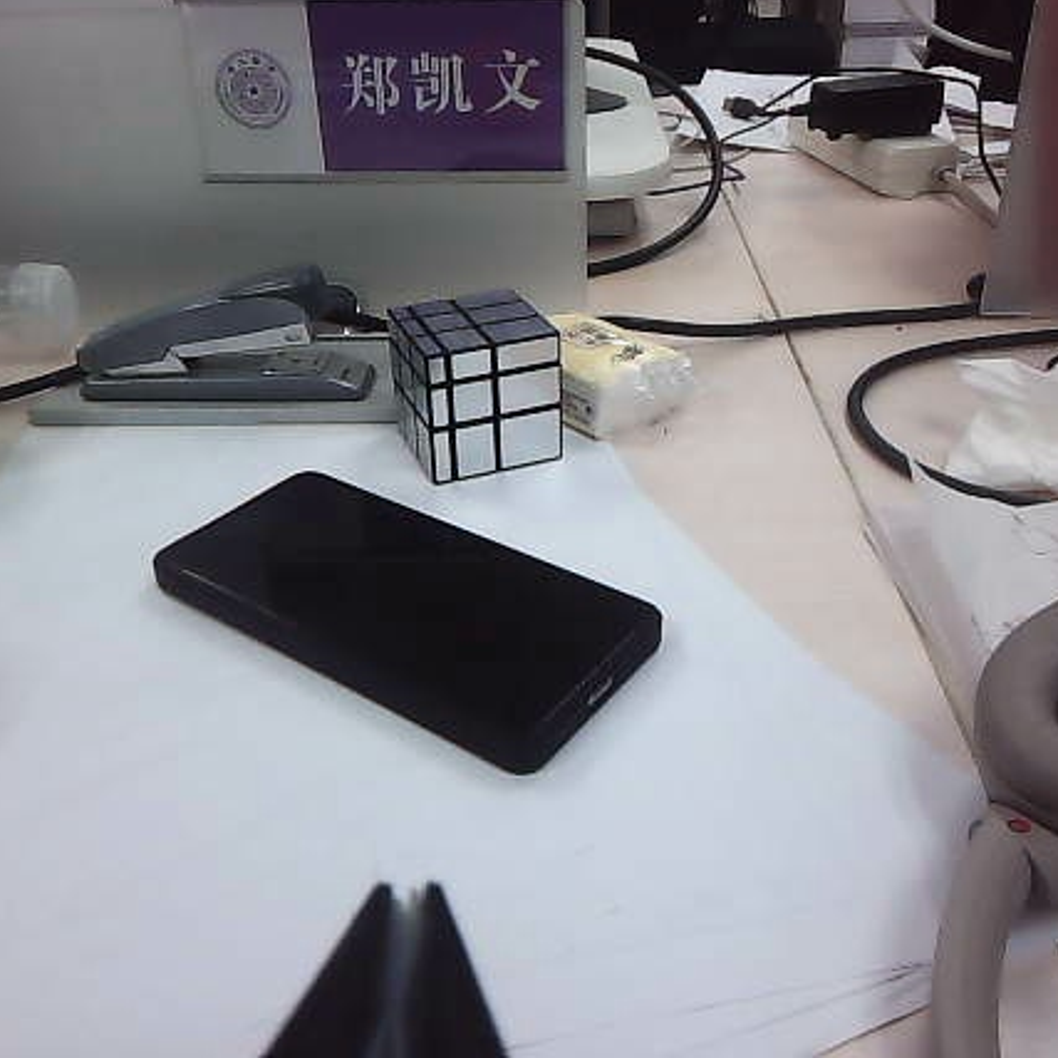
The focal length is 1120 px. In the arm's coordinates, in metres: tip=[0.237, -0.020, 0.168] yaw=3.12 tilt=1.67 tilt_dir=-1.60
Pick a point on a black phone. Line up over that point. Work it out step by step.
Black phone: pixel (407, 613)
Going straight down, the gripper lands: below the picture
Gap right in the picture ≈ -0.034 m
Gap up in the picture ≈ 0.237 m
Picture right, in the arm's axes = (cos(yaw), sin(yaw)) = (cos(3.12), sin(3.12)) = (-1.000, 0.022)
Picture up, in the arm's axes = (-sin(yaw), cos(yaw)) = (-0.022, -1.000)
Move = gap right × picture right + gap up × picture up = -0.034 × (-1.000, 0.022) + 0.237 × (-0.022, -1.000) = (0.029, -0.238) m
Target = tip + move = (0.237, -0.020) + (0.029, -0.238) = (0.266, -0.258) m
Length of the move = √(0.029² + (-0.238)²) = 0.240 m
Lined up before the move (within 0.02 m)? 0.240 ≥ 0.02, so no
